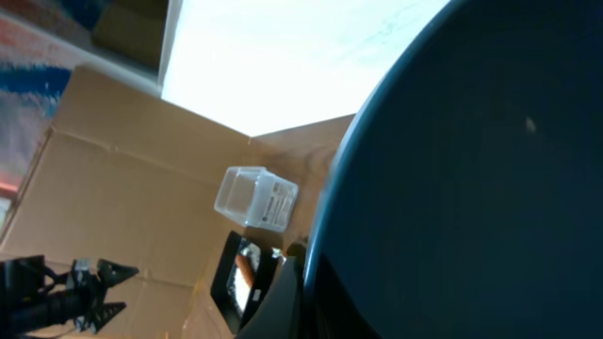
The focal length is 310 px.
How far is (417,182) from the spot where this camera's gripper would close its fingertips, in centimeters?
5.8

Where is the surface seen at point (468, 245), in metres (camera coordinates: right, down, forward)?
(0.070, 0.032, 0.125)

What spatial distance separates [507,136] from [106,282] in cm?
68.6

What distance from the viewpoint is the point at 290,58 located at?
0.467m

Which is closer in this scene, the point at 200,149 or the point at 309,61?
the point at 309,61

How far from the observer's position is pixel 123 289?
102.2 cm

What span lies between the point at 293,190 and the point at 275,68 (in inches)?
10.95

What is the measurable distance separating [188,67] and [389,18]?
0.508 meters

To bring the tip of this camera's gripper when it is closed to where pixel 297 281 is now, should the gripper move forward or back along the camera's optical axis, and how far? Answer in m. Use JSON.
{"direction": "back", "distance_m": 0.021}

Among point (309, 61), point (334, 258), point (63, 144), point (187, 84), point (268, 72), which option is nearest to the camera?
point (334, 258)

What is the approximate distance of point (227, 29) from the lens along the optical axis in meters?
0.449

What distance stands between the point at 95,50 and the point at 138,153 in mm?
346

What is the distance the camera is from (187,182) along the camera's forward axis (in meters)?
1.101

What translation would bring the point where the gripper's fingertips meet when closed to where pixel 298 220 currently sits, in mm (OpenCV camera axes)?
(-1, 76, 554)

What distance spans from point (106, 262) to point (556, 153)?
2.395ft

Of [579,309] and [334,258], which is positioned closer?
[334,258]

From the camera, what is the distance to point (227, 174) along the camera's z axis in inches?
36.13

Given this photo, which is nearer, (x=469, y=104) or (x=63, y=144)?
(x=469, y=104)

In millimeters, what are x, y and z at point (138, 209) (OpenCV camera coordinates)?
(-545, 140, 1033)

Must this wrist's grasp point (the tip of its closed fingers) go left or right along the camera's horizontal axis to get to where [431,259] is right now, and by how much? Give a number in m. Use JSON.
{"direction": "right", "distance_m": 0.053}

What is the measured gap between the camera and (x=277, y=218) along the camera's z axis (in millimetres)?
669

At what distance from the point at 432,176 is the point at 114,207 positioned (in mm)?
1110

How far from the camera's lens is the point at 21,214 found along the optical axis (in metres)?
0.898

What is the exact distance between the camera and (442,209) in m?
0.120

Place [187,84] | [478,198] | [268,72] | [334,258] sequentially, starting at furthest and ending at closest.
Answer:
[187,84]
[268,72]
[478,198]
[334,258]

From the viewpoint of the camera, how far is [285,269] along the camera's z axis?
82mm

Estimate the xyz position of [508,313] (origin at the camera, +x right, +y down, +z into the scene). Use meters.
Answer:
(0.089, 0.062, 0.129)
